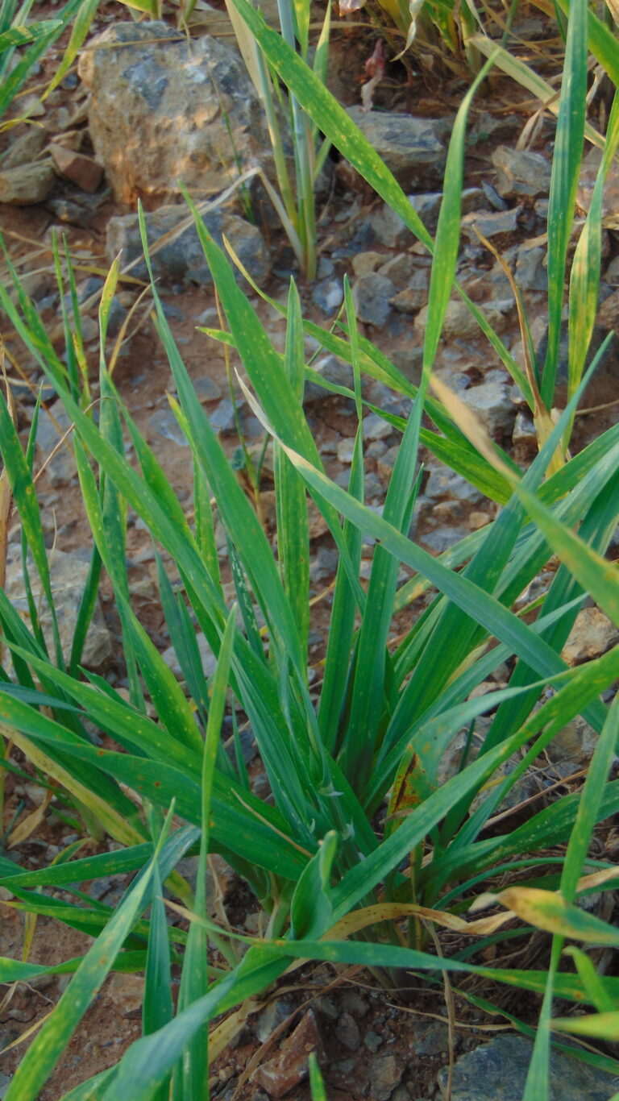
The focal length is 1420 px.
<question>What's the actual width across the large gray rock near (170,113)? Tell me briefly.</question>
<answer>Maybe 160 millimeters.</answer>
<question>depth of the large gray rock near (170,113)
Tell me briefly.</question>
<answer>Close to 1148 millimeters.</answer>
